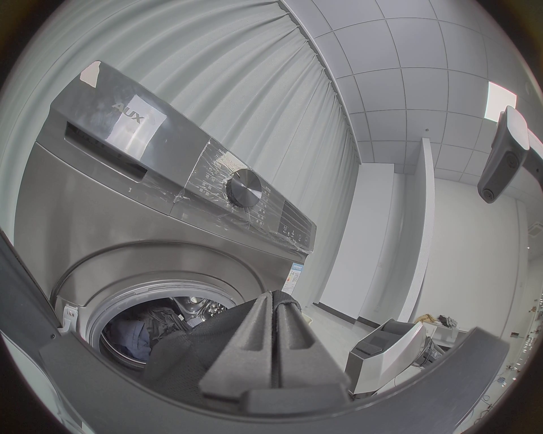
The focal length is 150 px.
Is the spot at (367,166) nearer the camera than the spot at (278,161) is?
Nope.

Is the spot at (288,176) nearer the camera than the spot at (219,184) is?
Nope.

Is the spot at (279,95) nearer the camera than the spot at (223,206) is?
Nope.

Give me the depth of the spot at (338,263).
Roughly 222.6 centimetres.

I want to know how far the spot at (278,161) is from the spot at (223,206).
Roughly 88.6 centimetres.

